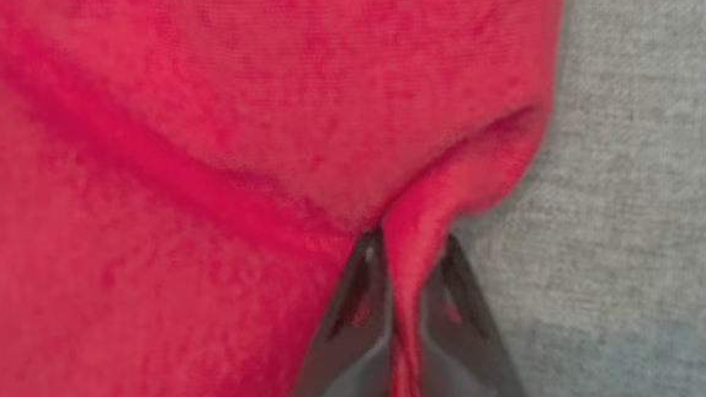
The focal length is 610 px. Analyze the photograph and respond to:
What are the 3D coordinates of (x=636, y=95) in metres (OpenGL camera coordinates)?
(0.045, 0.016, -0.093)

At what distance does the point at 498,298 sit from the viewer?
96 millimetres

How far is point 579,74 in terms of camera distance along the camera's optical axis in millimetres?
96

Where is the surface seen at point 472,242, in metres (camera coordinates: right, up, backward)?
(0.019, -0.007, -0.098)

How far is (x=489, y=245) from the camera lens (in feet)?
0.318

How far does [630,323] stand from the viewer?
0.090m

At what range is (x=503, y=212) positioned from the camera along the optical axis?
0.097m

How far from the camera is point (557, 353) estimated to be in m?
0.093

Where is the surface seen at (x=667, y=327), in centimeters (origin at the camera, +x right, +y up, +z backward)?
(4.7, -1.9, -8.9)

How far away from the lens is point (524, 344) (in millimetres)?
94

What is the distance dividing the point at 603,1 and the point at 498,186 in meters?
0.036

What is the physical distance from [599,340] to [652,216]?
2.1 cm

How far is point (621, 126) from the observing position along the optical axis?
3.68 inches

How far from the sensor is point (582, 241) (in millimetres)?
93
